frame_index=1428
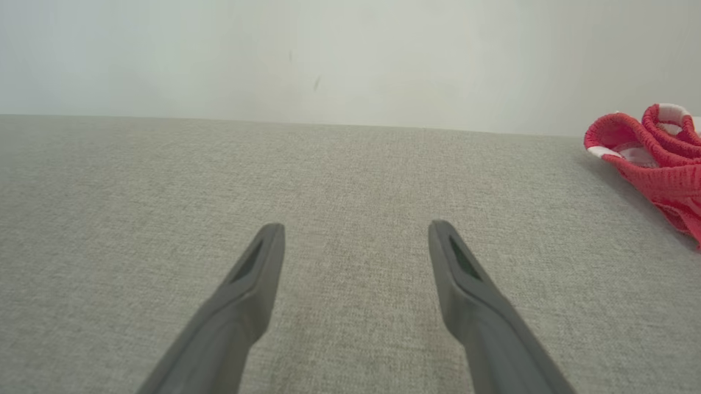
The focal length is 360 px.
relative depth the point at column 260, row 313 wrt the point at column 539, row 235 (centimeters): -9
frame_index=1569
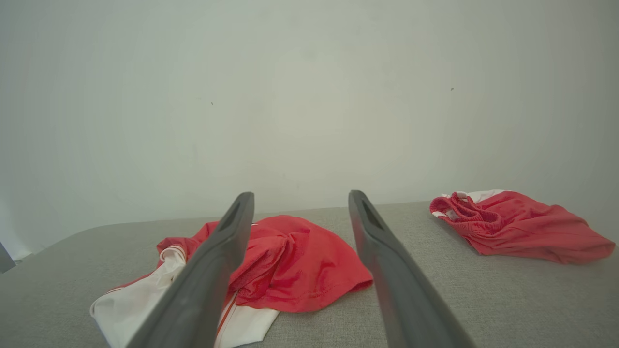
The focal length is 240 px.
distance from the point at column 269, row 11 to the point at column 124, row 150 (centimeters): 56
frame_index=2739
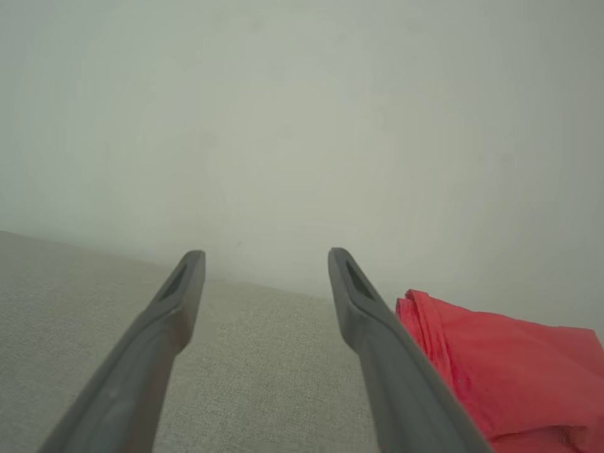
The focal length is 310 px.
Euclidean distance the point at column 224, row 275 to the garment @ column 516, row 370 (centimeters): 49
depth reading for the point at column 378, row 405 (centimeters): 7
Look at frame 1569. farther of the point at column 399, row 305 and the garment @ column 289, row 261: garment @ column 289, row 261
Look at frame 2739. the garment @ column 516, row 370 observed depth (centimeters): 25
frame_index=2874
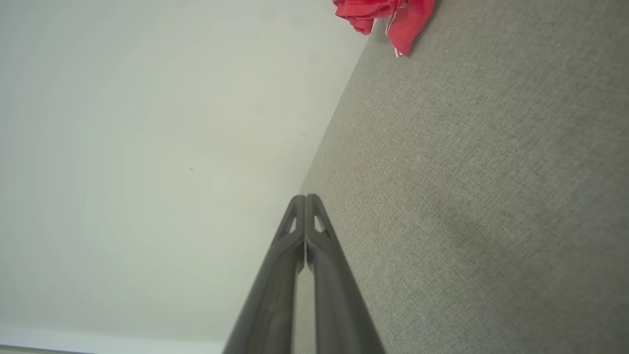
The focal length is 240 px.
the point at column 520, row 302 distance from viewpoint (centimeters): 11
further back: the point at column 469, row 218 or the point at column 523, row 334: point at column 469, row 218
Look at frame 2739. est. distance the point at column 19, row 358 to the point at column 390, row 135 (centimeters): 53
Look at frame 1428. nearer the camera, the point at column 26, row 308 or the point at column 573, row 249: point at column 26, row 308
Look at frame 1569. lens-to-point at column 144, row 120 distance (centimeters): 65
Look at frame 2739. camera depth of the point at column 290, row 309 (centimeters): 39
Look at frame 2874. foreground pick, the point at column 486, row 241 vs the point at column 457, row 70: point at column 486, row 241
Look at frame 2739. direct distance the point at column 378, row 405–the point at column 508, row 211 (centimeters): 55
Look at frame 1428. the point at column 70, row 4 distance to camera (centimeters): 53
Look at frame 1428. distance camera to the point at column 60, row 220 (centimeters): 18
